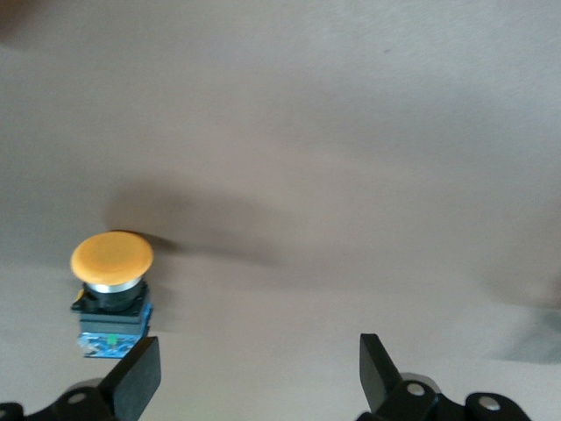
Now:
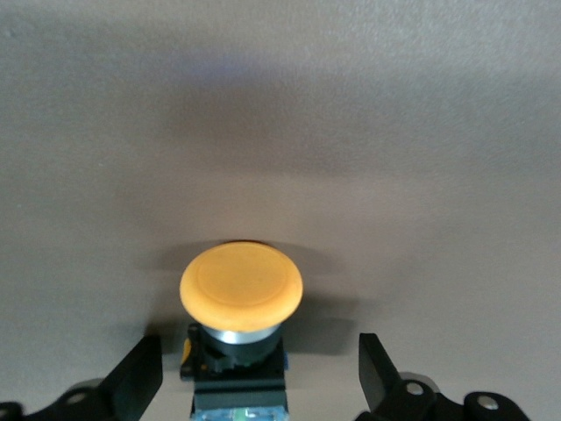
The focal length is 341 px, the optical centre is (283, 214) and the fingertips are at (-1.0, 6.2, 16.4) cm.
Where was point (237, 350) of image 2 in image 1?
[105, 296]
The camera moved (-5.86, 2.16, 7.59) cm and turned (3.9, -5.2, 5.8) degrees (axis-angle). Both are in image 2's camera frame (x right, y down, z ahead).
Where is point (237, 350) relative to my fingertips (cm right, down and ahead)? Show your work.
In image 1: (105, 296)
Lens distortion: small
Without the rotation = (105, 296) rotated by (-3.9, 5.2, -5.8) degrees = (150, 333)
Parallax in x = 150 - 237 = -87 px
Pixels from centre = 150 - 283 = -133 px
Depth = (focal length × move right - pixels from centre × move ahead) / parallax = (341 × (-5.86) - (-133) × 7.59) / (-87) = (-1998.26 - (-1009.47)) / (-87) = -988.79 / (-87) = 11.4 cm
Right of the camera = (x - centre x) × depth / focal length = (237 - 283) × 11.4 / 341 = -1.5 cm
Down from the camera = (y - centre y) × depth / focal length = (350 - 214) × 11.4 / 341 = 4.5 cm
From the fingertips = (right, down, depth) - fingertips = (-1.5, 4.5, 11.4) - (-1.0, 6.2, 16.4) = (-0.5, -1.7, -5.0) cm
Between the fingers? no
